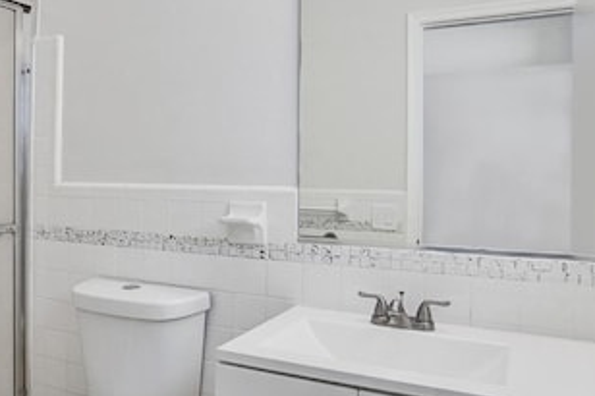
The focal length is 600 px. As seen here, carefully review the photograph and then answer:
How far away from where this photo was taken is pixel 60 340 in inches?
81.1

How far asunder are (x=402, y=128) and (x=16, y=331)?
5.03ft

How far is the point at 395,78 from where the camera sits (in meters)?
1.67

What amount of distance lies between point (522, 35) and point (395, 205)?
1.69 feet

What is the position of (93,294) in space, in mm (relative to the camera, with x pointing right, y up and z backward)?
(-610, -290, -1717)

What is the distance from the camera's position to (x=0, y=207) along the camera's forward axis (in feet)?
6.59

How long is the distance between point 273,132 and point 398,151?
14.1 inches

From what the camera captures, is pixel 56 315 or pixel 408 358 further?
pixel 56 315

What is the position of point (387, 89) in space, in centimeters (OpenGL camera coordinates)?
(23, 29, -168)

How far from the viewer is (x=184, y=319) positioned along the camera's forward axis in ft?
5.69

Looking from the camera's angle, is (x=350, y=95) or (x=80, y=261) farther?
(x=80, y=261)

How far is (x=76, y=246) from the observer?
2.03 metres

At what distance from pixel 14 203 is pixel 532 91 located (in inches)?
66.8

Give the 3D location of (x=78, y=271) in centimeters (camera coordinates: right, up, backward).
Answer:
(-78, -26, -202)

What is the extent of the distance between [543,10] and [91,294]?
1412 mm

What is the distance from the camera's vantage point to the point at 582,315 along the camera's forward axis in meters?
1.52

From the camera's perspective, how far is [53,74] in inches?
80.3

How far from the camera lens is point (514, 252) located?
1.58 m

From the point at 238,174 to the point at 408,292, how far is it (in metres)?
0.58

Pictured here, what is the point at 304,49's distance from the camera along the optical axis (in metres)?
1.72

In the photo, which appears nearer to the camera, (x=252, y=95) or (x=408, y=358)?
(x=408, y=358)
